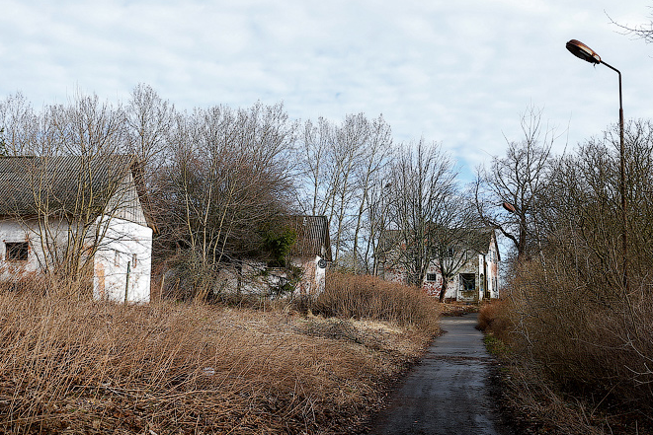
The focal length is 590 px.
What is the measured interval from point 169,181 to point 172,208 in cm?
159

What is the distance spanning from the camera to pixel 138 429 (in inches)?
246

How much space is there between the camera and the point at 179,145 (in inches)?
1129

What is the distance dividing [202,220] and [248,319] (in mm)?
10634

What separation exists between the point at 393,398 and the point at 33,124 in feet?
44.9

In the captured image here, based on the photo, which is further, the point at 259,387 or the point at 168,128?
the point at 168,128

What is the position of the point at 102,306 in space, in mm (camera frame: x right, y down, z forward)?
(-3761, 1488, 9897)

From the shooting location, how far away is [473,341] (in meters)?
25.1

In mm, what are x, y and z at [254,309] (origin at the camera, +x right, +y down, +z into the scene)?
(-3045, 3863, 25022)

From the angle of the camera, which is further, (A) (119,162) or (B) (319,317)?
(B) (319,317)

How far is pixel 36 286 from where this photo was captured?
32.3 ft

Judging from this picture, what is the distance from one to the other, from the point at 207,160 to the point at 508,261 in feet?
47.0

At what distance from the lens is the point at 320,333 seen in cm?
1713

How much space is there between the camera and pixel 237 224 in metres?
28.5

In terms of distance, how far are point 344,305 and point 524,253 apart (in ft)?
33.5

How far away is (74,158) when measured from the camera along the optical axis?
17906mm

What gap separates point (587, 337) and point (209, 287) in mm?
18838

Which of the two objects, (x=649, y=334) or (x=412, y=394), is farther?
(x=412, y=394)

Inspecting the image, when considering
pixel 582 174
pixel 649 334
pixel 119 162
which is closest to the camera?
pixel 649 334

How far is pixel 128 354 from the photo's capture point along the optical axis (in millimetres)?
7694

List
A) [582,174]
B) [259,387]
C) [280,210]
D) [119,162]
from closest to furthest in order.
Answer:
[259,387] < [582,174] < [119,162] < [280,210]

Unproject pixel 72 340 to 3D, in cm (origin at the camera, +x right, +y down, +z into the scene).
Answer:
(-317, 154, 738)

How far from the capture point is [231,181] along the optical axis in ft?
91.1
